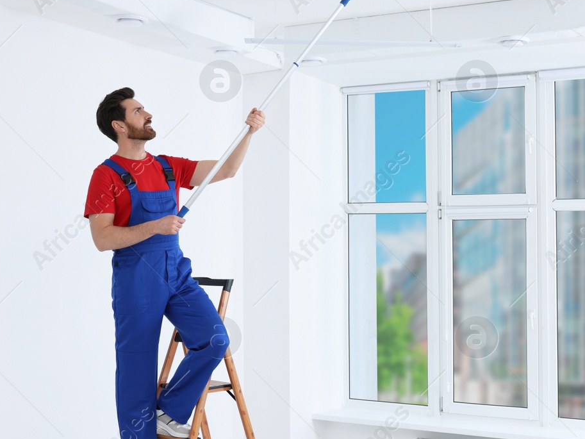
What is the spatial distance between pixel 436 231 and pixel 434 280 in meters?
0.30

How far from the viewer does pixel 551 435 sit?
429 centimetres

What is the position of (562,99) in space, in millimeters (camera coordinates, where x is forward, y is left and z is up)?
(4580, -1543, 688)

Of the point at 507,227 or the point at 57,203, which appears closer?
the point at 57,203

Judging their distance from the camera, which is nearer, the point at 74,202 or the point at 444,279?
the point at 74,202

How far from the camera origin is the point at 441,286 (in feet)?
16.2

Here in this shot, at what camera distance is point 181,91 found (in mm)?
4514

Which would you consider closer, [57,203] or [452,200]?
[57,203]

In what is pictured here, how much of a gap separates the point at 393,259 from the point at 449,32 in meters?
1.56

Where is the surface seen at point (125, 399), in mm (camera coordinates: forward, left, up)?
(3088, 615, -665)

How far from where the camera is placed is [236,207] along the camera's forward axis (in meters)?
4.92

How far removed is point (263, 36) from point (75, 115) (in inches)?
50.6

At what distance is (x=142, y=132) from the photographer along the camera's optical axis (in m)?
3.13

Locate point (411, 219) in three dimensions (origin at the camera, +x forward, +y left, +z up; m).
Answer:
(5.05, -0.74, 0.00)

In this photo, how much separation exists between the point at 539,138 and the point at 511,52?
0.66 metres

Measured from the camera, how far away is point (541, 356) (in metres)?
4.57

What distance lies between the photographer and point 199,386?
311 centimetres

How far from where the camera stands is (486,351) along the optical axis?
4.80 m

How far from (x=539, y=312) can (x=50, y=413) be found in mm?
2643

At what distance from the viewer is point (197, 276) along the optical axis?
4.62 metres

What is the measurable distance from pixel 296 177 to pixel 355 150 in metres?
0.59
